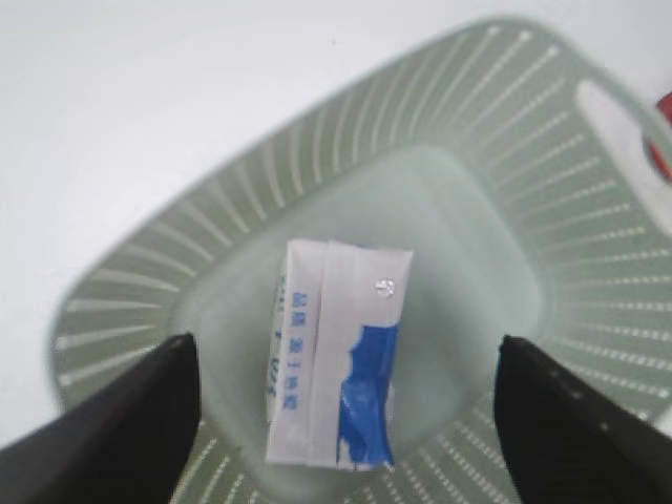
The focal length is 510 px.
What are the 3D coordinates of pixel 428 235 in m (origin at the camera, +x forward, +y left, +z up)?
(0.265, -0.046, 0.001)

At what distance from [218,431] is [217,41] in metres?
0.189

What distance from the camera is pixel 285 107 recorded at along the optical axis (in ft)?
0.862

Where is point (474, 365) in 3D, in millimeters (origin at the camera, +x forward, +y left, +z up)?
(262, -68, -65)

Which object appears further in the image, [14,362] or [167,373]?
[14,362]

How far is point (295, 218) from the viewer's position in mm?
255

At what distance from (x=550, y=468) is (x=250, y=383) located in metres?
0.175

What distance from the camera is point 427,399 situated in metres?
0.258

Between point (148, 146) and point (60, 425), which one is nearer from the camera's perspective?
point (60, 425)

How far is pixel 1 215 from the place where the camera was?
243 mm

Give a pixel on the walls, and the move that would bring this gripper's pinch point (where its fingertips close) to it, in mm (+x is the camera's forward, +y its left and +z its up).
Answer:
(546,210), offset (130, -98, 45)

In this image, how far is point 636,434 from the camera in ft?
0.258

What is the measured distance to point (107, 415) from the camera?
0.274 ft

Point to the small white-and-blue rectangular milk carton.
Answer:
(334,352)

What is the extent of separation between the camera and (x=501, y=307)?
0.266m

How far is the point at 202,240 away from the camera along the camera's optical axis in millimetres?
214

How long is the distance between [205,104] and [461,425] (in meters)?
0.203

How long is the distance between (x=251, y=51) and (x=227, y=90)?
2.4cm

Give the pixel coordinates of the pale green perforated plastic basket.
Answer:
(525, 169)

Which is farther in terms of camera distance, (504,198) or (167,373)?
(504,198)
